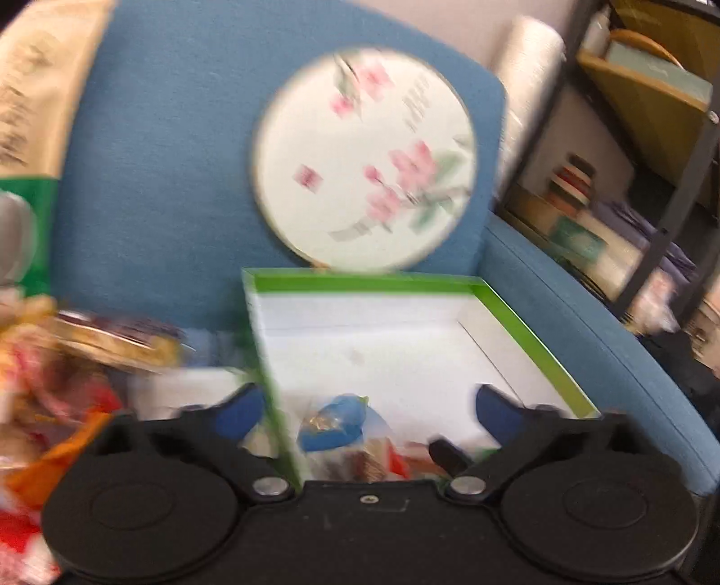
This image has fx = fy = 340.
### What's the additional depth of point (515,56) compared with point (381,44) in inches? Digits only.
3

### What's the additional depth of point (634,227) compared with point (456,183) in inches? Digits only.
9

### How far away does point (290,173) sit from the point where this was shot in inches? Digits only.
9

### i need the depth for point (287,221)
Give it in inches. Digits only.
10

